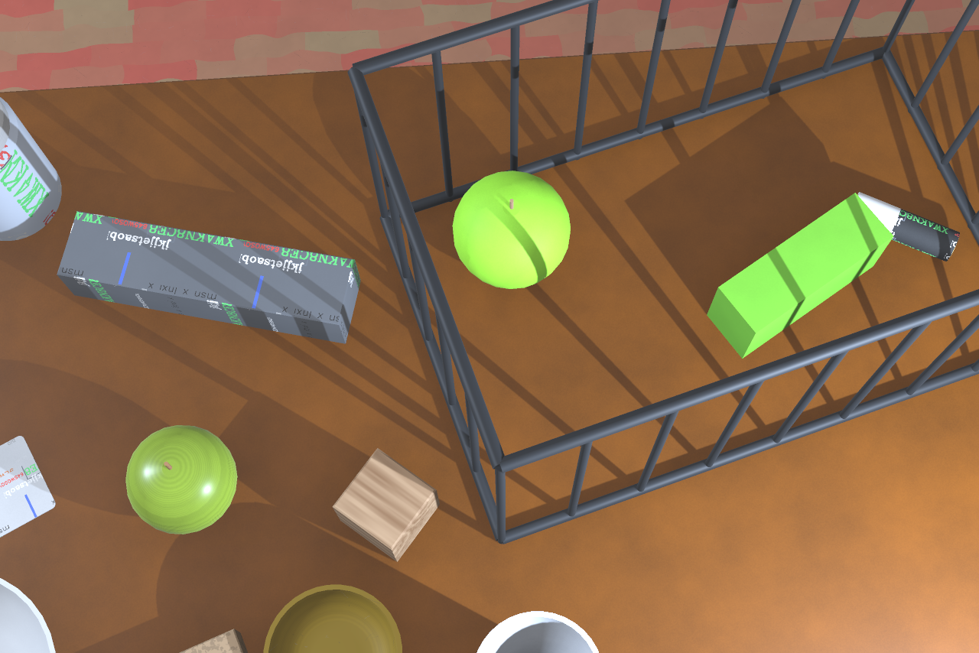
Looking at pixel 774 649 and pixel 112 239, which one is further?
pixel 112 239

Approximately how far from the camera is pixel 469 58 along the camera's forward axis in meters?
1.998

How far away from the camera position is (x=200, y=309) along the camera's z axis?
87.1 centimetres

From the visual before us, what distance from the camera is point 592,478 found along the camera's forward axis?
0.851 meters

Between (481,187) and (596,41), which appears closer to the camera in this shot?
(481,187)

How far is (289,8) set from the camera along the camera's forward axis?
2030 millimetres

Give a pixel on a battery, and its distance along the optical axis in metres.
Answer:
(914,229), 0.882 metres

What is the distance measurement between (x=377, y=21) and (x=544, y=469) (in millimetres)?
1305

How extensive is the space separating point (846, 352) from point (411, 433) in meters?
0.300

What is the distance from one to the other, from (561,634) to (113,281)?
359 mm

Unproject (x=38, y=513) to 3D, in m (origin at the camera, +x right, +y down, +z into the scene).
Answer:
(-0.283, 0.117, 0.847)

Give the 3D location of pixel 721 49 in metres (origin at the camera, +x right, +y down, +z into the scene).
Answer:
(0.145, -0.174, 0.847)

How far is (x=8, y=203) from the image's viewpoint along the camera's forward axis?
858 millimetres

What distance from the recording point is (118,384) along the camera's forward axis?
875 millimetres

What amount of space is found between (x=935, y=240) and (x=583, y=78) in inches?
10.19

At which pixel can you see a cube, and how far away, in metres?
[387, 505], 0.802 metres

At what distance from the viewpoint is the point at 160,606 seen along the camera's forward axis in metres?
0.827

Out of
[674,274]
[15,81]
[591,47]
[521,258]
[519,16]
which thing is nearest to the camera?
[519,16]

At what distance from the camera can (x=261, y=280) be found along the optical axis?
2.809ft
